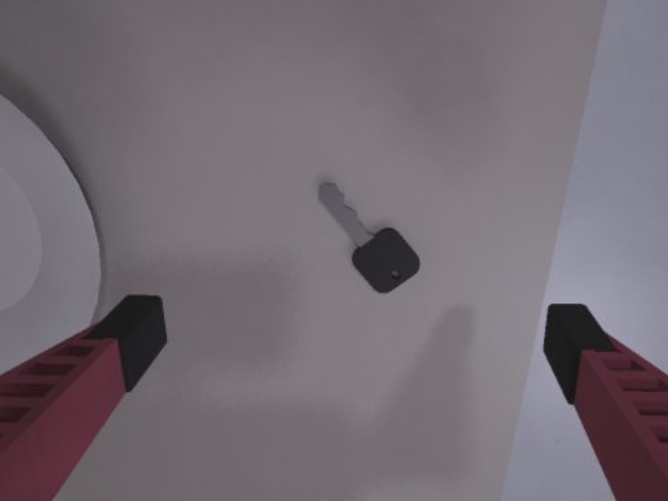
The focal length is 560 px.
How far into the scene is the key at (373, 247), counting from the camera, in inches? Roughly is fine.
9 in.
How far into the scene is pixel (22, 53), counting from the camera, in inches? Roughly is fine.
8 in.
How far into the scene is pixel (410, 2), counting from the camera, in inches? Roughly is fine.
7 in.
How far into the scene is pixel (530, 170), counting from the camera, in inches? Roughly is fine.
8 in.
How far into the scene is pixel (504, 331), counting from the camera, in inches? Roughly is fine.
9 in.
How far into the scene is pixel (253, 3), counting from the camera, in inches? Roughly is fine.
8 in.
